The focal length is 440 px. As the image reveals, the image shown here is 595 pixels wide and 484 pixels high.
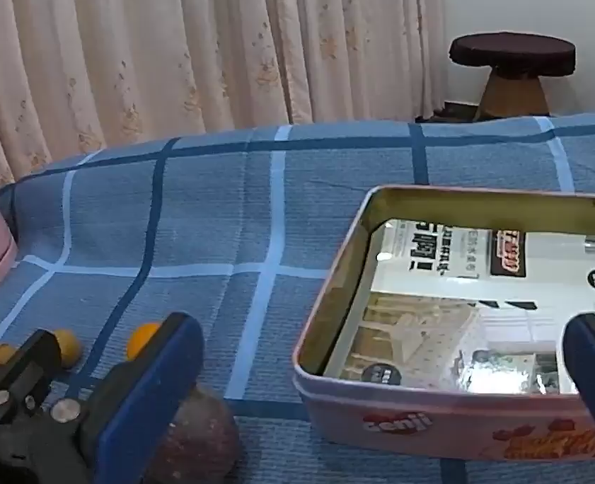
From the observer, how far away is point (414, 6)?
1.902 metres

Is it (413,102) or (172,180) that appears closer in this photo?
(172,180)

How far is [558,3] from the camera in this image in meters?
1.751

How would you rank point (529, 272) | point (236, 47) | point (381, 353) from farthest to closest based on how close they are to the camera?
point (236, 47)
point (529, 272)
point (381, 353)

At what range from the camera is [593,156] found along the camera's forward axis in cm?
26.0

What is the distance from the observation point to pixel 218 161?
33.7cm

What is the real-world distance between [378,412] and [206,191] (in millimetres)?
231

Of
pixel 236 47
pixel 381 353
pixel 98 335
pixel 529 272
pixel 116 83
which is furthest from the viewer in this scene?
pixel 236 47

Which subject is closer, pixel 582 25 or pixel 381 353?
pixel 381 353

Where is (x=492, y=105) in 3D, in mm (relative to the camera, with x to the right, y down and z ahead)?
(913, -641, 1828)

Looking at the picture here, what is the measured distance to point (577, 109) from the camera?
2012 millimetres

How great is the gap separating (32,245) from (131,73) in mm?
834

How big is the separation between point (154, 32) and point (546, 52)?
5.151 feet

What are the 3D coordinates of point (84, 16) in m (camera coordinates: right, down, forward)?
(-0.566, -0.533, 0.893)

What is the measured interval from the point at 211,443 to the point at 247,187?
206mm

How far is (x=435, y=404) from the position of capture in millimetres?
141

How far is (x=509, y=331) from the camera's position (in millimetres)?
207

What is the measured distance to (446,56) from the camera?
2277mm

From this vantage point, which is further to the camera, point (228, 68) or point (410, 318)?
point (228, 68)

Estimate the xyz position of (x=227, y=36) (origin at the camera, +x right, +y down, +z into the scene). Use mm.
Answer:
(-240, -627, 1237)

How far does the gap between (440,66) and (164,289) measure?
240.2 cm

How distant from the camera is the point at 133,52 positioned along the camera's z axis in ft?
3.466

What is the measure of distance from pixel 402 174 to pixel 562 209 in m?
0.115
